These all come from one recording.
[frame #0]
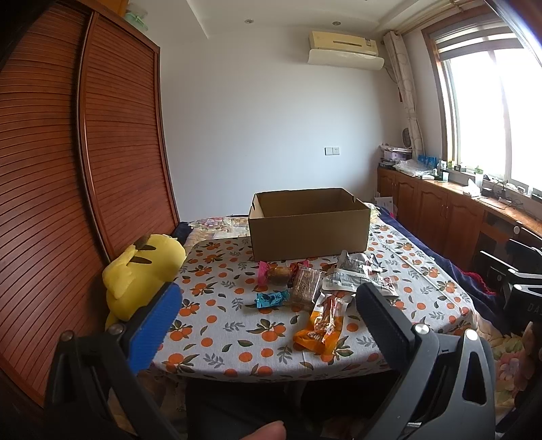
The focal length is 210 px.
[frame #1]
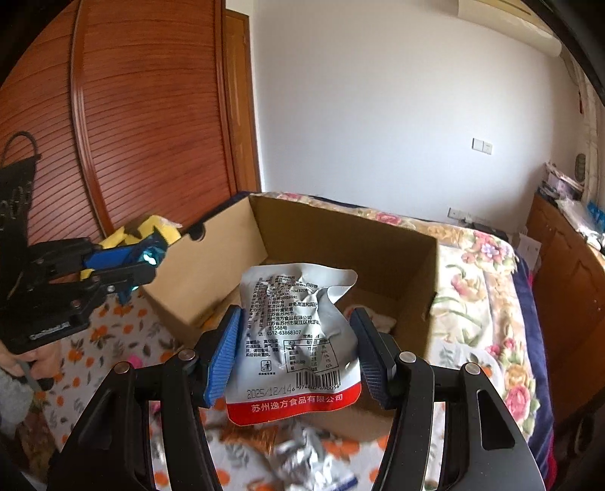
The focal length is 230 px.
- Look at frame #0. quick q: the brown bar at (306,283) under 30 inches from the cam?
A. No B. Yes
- B.
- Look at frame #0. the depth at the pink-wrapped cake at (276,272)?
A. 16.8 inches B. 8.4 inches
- A.
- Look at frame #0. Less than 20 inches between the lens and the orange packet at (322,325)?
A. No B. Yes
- B.
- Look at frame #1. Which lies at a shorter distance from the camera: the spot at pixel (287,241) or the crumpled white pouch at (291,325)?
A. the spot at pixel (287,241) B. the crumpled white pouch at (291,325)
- B.
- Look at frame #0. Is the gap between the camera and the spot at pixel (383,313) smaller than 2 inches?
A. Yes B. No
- B.
